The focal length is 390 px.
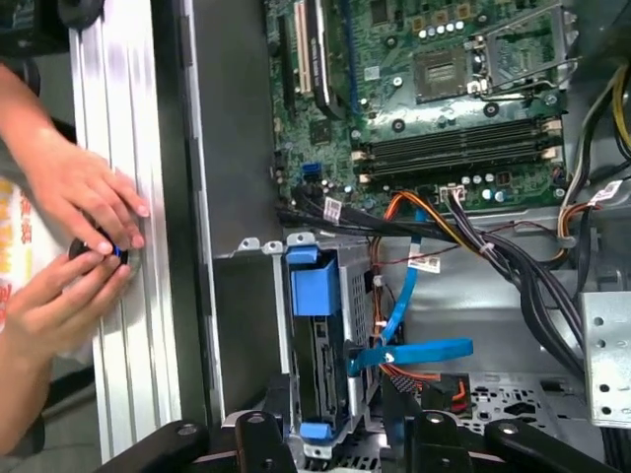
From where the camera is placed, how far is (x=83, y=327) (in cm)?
42.8

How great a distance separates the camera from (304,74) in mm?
358

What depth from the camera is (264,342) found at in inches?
13.07

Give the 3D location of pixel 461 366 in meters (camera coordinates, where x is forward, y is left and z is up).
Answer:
(0.346, -0.132, -0.111)

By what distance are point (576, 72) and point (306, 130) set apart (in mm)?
220

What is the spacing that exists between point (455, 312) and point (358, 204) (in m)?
0.130

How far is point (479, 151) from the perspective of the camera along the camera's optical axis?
313mm

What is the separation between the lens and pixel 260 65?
1.200 ft

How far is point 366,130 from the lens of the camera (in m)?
0.352

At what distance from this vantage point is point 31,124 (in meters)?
0.486

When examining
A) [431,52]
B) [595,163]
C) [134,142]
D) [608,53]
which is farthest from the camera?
[134,142]

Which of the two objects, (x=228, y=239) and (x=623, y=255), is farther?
(x=228, y=239)

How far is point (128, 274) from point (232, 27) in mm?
293

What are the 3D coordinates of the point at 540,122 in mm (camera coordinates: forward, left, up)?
(292, -172, 89)

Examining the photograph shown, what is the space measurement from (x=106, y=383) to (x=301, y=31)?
1.563 feet

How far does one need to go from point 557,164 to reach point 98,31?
0.537 metres

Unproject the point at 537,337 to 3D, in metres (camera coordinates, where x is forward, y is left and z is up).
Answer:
(0.217, -0.126, -0.054)

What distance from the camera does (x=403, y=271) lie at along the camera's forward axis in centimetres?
35.8

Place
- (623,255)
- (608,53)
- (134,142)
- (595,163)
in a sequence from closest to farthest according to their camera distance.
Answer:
(623,255) < (608,53) < (595,163) < (134,142)

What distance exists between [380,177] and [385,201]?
0.086 ft

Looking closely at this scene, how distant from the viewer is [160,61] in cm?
23.7

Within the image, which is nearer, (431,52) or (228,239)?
(228,239)

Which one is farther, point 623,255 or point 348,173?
point 348,173
